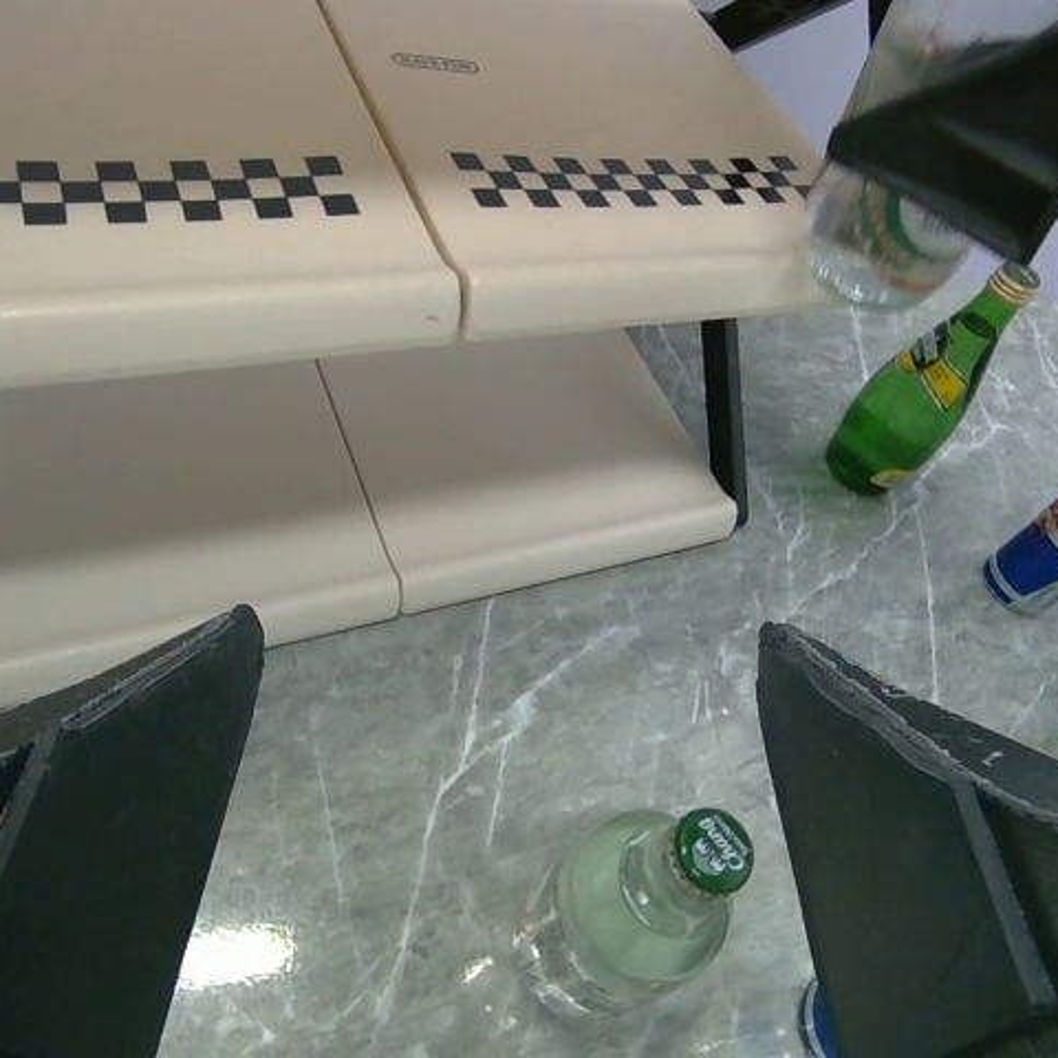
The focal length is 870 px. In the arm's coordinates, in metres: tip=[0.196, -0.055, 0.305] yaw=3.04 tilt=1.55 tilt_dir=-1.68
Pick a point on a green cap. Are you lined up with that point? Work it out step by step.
Green cap: pixel (713, 843)
Spot straight below the gripper: (343, 976)
Gap right in the picture ≈ 0.099 m
Gap up in the picture ≈ 0.014 m
Picture right, in the arm's axes = (cos(yaw), sin(yaw)) = (cos(3.04), sin(3.04)) = (-0.995, 0.101)
Picture up, in the arm's axes = (-sin(yaw), cos(yaw)) = (-0.101, -0.995)
Move = gap right × picture right + gap up × picture up = 0.099 × (-0.995, 0.101) + 0.014 × (-0.101, -0.995) = (-0.100, -0.004) m
Goal = tip + move = (0.196, -0.055) + (-0.100, -0.004) = (0.096, -0.059) m
Distance to move = √((-0.100)² + (-0.004)²) = 0.100 m
Lined up (within 0.02 m)? 0.100 ≥ 0.02, so no
